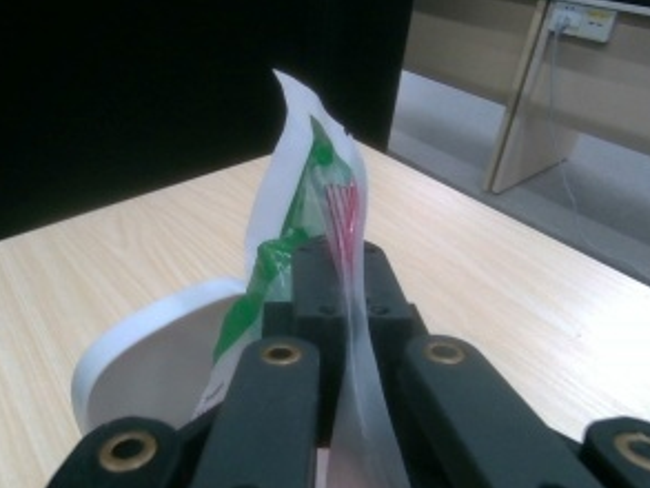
How much distance separates the camera from point (38, 69)?
Roughly 692 mm.
Tell me the distance from the viewpoint to point (478, 174).
Roughly 1989 mm.
Estimate depth: point (52, 178).
Roughly 772 mm.
